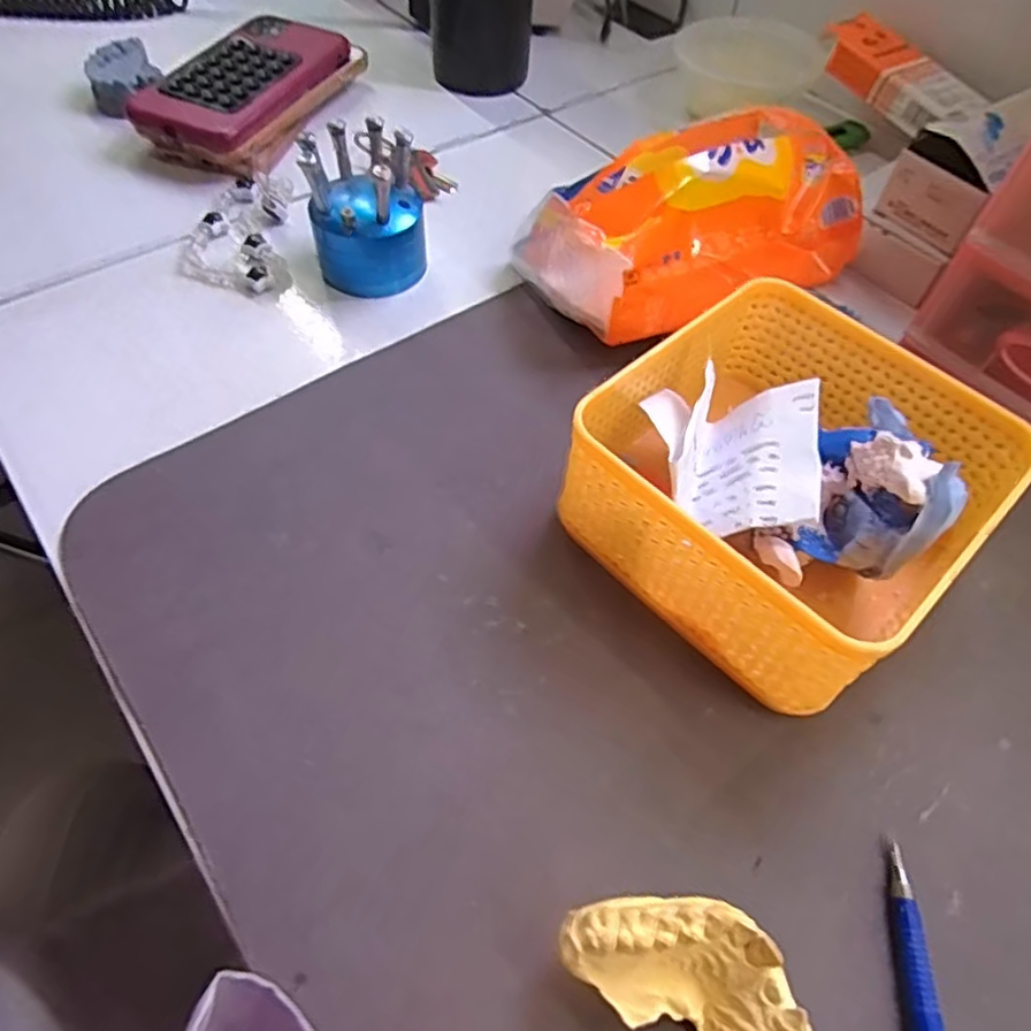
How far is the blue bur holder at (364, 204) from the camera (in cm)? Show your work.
Endpoints: (341, 121), (376, 299)
Physical size ≈ 9.5 cm
Size in pixels = √((376 − 341)² + (299 − 121)²) = 181 px
Focal length ≈ 710 px
Depth = focal length × physical size / size in pixels = 710 × 9.5 / 181 = 37.3 cm
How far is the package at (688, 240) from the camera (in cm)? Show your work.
Endpoints: (518, 274), (856, 168)
Physical size ≈ 18.3 cm
Size in pixels = √((856 − 518)² + (274 − 168)²) = 354 px
Depth = focal length × physical size / size in pixels = 710 × 18.3 / 354 = 36.7 cm
